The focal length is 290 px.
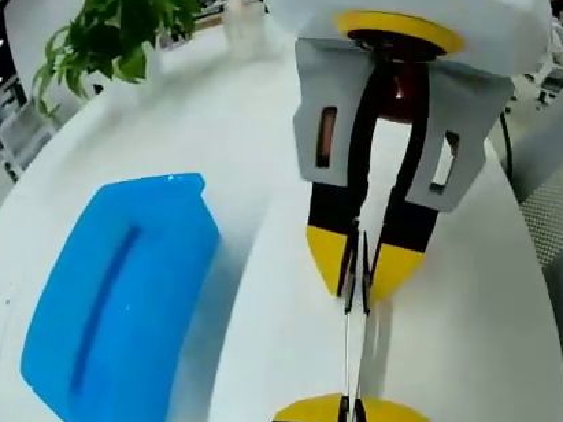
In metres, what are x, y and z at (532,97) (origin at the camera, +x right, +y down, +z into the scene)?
(2.210, -1.215, 1.810)

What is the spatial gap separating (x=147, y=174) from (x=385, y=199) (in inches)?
10.41

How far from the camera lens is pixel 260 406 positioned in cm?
12.9

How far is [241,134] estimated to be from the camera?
31.9 centimetres

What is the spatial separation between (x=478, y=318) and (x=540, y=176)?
0.517 feet

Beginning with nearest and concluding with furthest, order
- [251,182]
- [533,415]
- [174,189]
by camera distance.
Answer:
[533,415] → [174,189] → [251,182]

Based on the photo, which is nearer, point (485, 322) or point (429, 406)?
point (429, 406)

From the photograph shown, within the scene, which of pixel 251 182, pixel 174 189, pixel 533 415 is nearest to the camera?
pixel 533 415

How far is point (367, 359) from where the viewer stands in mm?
133

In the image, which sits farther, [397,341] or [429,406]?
[397,341]

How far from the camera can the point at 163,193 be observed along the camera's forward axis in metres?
0.204

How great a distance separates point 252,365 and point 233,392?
2.0 cm

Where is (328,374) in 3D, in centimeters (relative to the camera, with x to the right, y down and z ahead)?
(2.1, 8.5, 13.3)

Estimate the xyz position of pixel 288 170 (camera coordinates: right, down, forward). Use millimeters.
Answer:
(5, -36, 255)

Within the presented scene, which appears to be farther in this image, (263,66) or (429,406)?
(263,66)

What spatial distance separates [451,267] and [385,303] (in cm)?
5.1

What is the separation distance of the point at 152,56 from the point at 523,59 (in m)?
0.616

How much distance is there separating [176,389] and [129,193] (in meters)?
0.151

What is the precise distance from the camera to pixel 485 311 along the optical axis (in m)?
0.131

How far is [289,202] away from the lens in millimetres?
227

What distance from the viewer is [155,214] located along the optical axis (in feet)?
0.745

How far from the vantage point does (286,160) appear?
26.6cm

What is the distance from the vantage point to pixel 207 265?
19.9 centimetres
